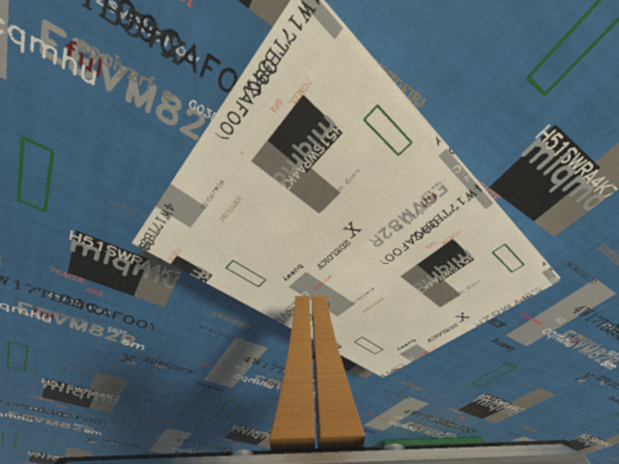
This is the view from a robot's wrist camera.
- Estimate, in the real 3D scene, the distance from pixel (256, 335) to the book at (340, 203).
- They're about 119 mm apart.
- Depth reading at the book at (340, 203)?
- About 115 mm from the camera.
- which is nearer, pixel (340, 113) or pixel (488, 174)
- Pixel (340, 113) is nearer.
- I need to know which of pixel (168, 439) and pixel (228, 137) is farther from the camera.
- Farther: pixel (168, 439)
